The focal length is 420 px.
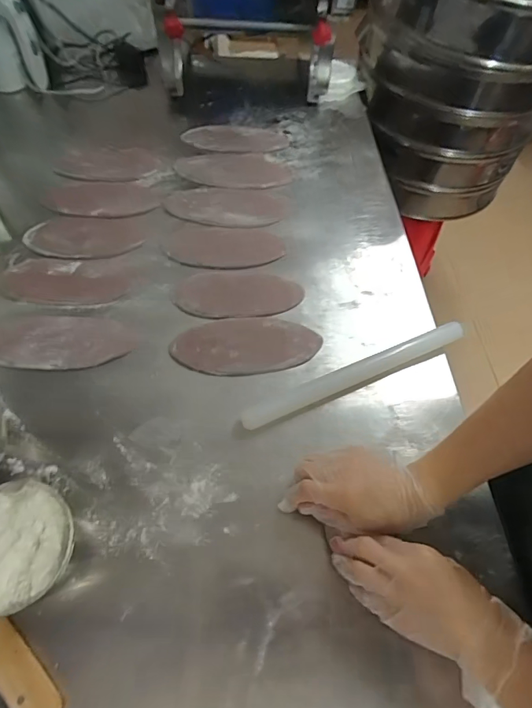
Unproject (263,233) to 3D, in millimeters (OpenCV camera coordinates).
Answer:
(-3, -195, 682)

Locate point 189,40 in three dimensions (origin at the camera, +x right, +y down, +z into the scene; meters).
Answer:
(-0.186, -0.760, 1.020)

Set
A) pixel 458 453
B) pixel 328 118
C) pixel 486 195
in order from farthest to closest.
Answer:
pixel 486 195 → pixel 328 118 → pixel 458 453

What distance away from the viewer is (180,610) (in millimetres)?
403

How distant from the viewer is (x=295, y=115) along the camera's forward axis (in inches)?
34.84

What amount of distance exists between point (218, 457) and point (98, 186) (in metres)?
0.521

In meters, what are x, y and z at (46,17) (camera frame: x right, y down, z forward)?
(-0.437, -0.671, 0.838)

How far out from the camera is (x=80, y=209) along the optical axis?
2.215 ft

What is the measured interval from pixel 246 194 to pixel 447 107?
0.594m

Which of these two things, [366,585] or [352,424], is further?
[352,424]

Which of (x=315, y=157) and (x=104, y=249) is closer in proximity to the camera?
(x=104, y=249)

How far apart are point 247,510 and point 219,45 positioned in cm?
129.9

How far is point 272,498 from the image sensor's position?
1.501 feet

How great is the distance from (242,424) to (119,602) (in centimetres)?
21.4

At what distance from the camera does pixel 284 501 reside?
44.1 cm

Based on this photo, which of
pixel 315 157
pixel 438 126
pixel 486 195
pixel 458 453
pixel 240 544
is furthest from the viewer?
pixel 486 195

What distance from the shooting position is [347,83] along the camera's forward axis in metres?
0.927

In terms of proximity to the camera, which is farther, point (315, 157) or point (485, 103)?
point (485, 103)

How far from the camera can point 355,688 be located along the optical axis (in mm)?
380

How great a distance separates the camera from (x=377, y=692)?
37.8cm

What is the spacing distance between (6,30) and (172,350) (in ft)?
2.287

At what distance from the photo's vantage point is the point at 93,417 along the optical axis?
1.634 feet

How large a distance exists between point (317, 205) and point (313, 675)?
0.652 metres
